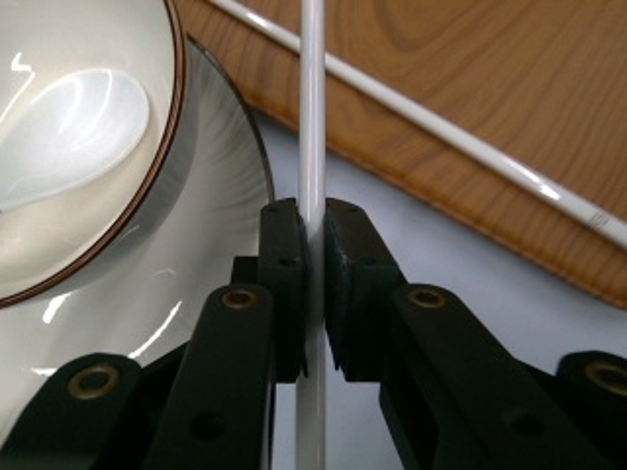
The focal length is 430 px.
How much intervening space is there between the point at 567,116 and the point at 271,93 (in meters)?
0.116

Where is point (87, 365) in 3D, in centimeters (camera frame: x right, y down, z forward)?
(-3.4, 2.0, 6.1)

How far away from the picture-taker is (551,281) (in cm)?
17.2

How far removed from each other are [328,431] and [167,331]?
7.4 centimetres

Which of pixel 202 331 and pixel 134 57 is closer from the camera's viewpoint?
pixel 202 331

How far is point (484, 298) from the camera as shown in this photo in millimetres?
171

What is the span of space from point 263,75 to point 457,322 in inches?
5.40

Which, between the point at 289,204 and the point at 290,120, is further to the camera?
the point at 290,120

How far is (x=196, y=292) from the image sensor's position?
0.532 ft

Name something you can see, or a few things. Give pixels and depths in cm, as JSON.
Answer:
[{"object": "white chopstick", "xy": [312, 118], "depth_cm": 11.0}]

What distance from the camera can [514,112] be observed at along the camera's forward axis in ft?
0.566

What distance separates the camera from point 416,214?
0.570ft

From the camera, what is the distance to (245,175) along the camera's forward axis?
153 mm

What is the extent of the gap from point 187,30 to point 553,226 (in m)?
0.167

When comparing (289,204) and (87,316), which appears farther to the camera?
(87,316)

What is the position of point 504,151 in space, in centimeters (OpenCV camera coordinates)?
(7.4, -3.2, 17.1)

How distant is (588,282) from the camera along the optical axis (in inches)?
6.54

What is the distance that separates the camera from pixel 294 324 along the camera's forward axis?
3.30 inches
